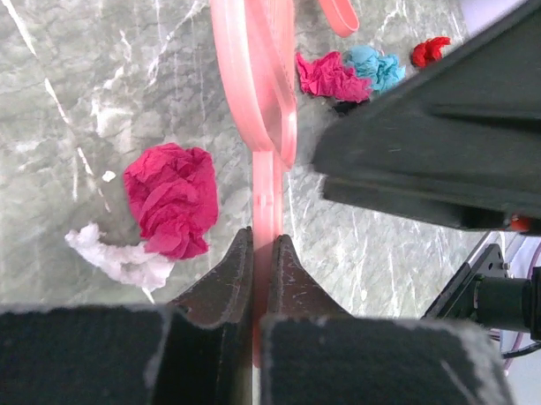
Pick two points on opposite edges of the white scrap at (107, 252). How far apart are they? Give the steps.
Real size ≈ 5.9 cm
Endpoints: (66, 237), (169, 276)
Size in pixels = sqrt((169 - 66)^2 + (276 - 237)^2) = 110 px
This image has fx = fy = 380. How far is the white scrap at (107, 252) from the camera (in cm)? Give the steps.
Distance = focal length * real size / size in pixels = 380 * 5.9 / 110 = 20.4 cm
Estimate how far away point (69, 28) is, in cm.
21.9
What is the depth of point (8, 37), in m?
0.20
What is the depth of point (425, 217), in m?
0.20
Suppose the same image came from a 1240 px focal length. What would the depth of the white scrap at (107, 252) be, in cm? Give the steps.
Distance = focal length * real size / size in pixels = 1240 * 5.9 / 110 = 66.5 cm
